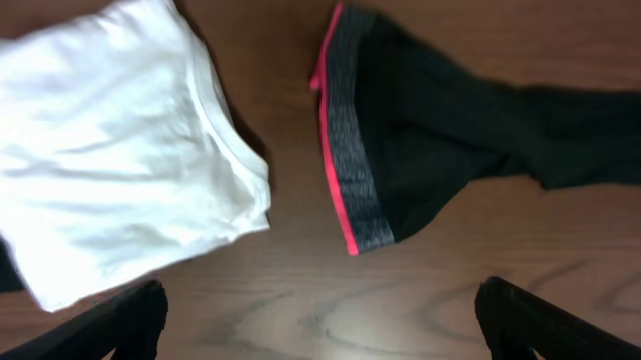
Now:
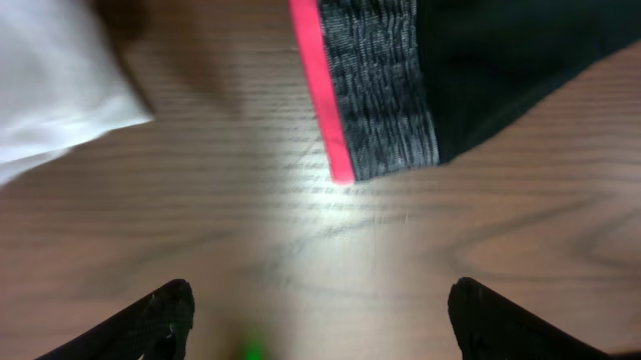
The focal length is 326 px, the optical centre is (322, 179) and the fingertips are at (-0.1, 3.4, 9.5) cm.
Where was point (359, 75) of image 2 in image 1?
[354, 204]
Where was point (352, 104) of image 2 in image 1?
[352, 215]
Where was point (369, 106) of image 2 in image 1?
[360, 216]
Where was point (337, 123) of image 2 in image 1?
[347, 223]
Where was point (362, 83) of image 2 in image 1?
[355, 207]
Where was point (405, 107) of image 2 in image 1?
[374, 215]
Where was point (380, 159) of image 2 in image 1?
[367, 238]
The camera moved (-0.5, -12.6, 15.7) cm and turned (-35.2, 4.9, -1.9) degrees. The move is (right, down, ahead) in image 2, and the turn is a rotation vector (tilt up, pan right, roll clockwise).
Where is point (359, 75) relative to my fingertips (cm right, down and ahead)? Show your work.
Same point in image 1: (354, 204)
Lens distortion: small
With the camera's turn undone = (354, 204) rotated by (35.2, -4.9, 1.9) degrees = (331, -14)
Parallax in y = -14 − 75 = -89 px
Pixels from centre = -14 − 179 = -193 px
Depth = (focal length × move down − pixels from centre × move ahead) / parallax = (326 × (-12.6) − (-193) × 15.7) / (-89) = (-4107.6 − (-3030.1)) / (-89) = -1077.5 / (-89) = 12.1 cm
Right of the camera = (x − centre x) × depth / focal length = (359 − 322) × 12.1 / 326 = 1.4 cm
Down from the camera = (y − centre y) × depth / focal length = (75 − 179) × 12.1 / 326 = -3.9 cm
From the fingertips = (right, down, depth) − fingertips = (1.4, -3.9, 12.1) − (-0.1, 3.4, 9.5) = (1.5, -7.3, 2.6) cm
Between the fingers? no
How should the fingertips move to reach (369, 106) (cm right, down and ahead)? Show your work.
Same point in image 1: (360, 216)
Lens distortion: small
With the camera's turn undone = (360, 216) rotated by (35.2, -4.9, 1.9) degrees = (336, 2)
Parallax in y = 2 − 106 = -104 px
Pixels from centre = 2 − 179 = -177 px
Depth = (focal length × move down − pixels from centre × move ahead) / parallax = (326 × (-12.6) − (-177) × 15.7) / (-104) = (-4107.6 − (-2778.9)) / (-104) = -1328.7 / (-104) = 12.8 cm
Right of the camera = (x − centre x) × depth / focal length = (369 − 322) × 12.8 / 326 = 1.8 cm
Down from the camera = (y − centre y) × depth / focal length = (106 − 179) × 12.8 / 326 = -2.9 cm
From the fingertips = (right, down, depth) − fingertips = (1.8, -2.9, 12.8) − (-0.1, 3.4, 9.5) = (1.9, -6.3, 3.3) cm
Between the fingers? no
